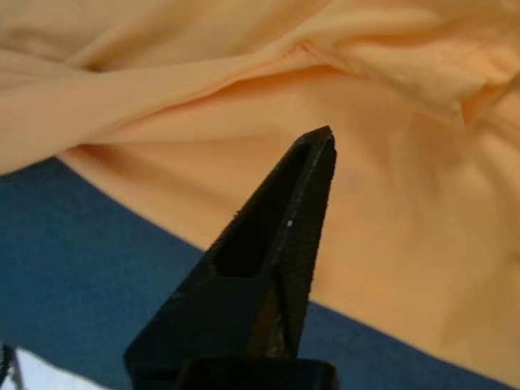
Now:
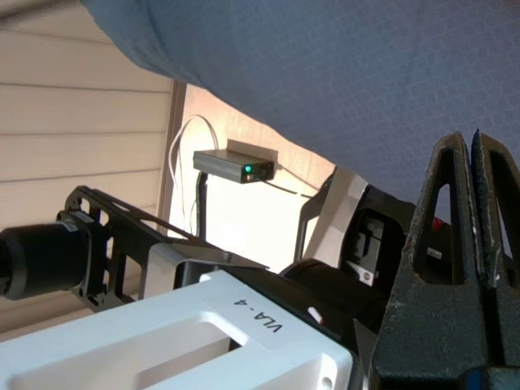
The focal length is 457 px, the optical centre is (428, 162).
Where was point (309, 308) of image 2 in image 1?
out of view
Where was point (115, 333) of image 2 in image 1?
out of view
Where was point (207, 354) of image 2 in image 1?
out of view
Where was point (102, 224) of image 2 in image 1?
out of view
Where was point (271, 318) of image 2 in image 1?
out of view
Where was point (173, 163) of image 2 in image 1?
out of view
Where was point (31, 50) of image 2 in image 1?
out of view
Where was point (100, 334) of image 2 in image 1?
out of view
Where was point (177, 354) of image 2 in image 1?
out of view
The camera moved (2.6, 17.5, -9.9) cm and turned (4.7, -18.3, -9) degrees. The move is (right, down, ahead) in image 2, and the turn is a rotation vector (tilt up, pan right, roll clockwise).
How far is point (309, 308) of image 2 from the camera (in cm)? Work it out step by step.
In image 1: out of view, so can't triangulate
Estimated depth: about 43.7 cm
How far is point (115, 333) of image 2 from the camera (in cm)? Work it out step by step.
In image 1: out of view, so can't triangulate
Estimated depth: about 35.2 cm
